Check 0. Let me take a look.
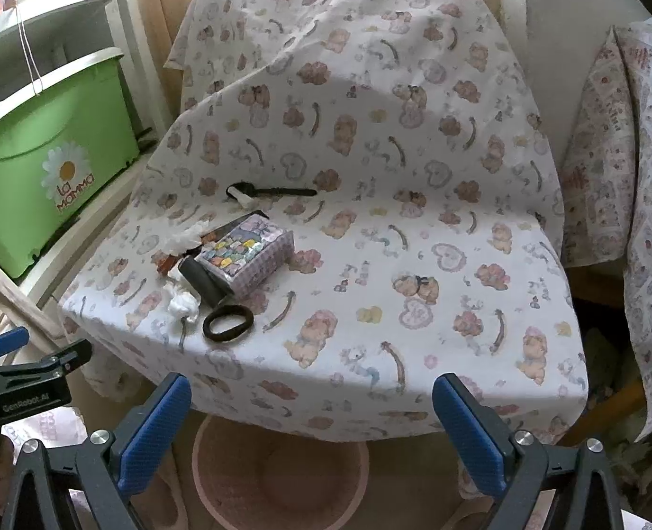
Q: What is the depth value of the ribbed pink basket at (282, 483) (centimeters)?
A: 43.8 cm
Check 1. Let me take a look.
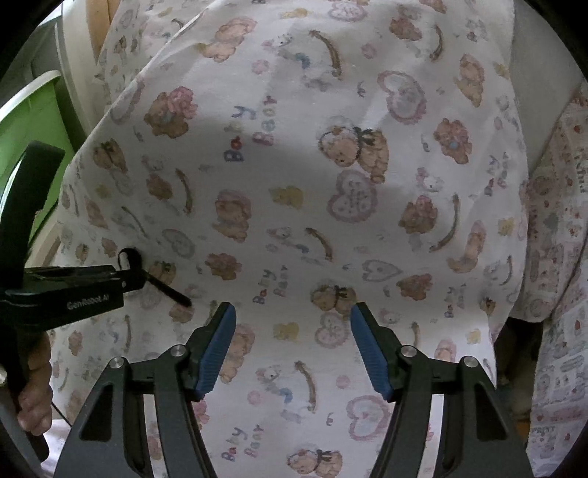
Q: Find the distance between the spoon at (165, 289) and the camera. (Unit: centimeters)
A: 18.6 cm
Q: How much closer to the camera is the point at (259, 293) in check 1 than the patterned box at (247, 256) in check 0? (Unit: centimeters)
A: 4.5 cm
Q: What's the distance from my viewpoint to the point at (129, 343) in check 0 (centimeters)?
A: 23.4 cm
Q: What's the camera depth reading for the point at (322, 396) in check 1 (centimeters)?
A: 13.4 cm
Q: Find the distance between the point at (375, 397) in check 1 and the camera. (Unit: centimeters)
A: 13.0 cm
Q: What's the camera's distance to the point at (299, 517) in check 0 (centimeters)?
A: 36.0 cm
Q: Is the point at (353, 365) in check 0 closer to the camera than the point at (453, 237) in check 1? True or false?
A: false
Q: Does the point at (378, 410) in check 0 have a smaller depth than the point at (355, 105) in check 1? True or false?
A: false
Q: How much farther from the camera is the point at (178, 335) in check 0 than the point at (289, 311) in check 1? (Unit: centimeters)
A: 4.0 cm
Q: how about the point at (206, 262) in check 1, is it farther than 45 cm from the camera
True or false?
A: false
